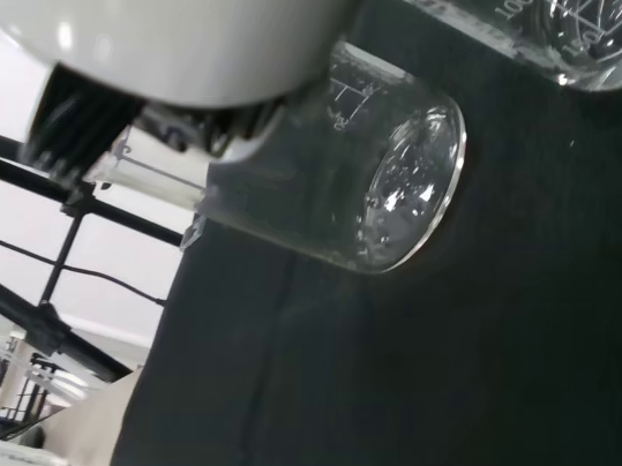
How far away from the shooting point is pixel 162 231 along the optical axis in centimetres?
93.3

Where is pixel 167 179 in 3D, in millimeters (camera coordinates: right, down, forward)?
(-38, -14, 188)

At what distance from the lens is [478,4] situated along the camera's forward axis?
0.143 meters

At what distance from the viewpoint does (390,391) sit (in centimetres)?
19.4

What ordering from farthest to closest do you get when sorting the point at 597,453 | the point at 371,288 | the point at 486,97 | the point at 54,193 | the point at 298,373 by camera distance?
the point at 54,193, the point at 298,373, the point at 371,288, the point at 486,97, the point at 597,453

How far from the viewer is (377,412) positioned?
7.74 inches

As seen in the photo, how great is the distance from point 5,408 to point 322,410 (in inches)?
146.51

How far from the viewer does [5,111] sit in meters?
2.128

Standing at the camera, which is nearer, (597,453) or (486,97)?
(597,453)

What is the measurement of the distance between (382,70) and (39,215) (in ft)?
6.189

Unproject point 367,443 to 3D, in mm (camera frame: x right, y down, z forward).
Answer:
(16, 58, 195)

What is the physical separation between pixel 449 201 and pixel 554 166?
4.0cm

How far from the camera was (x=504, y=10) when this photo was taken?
14.2 cm

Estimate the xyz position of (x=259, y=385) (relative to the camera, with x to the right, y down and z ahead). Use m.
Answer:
(-0.021, 0.062, 0.285)

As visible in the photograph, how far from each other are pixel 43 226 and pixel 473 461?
6.397 feet

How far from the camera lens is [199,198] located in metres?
0.195

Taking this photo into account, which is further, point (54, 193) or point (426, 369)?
point (54, 193)

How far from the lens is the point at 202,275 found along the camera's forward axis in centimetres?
44.1

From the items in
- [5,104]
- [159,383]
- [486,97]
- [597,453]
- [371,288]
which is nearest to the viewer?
[597,453]

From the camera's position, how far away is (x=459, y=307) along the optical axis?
0.586 ft

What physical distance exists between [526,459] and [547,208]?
0.056 metres

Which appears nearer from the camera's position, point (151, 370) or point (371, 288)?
point (371, 288)

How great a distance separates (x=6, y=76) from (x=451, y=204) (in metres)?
2.176
